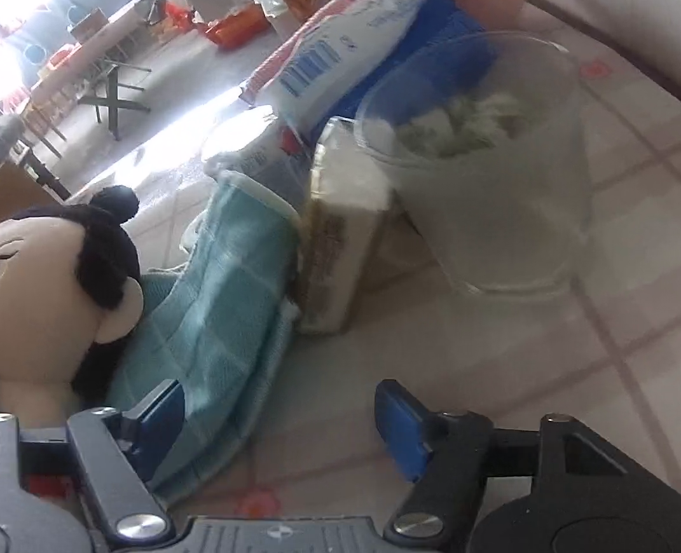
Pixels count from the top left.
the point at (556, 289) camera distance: 16.1 centimetres
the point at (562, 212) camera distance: 14.2 centimetres
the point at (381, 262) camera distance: 21.2 centimetres
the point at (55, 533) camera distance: 4.5 centimetres
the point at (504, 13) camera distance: 24.3 centimetres
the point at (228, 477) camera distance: 17.4 centimetres
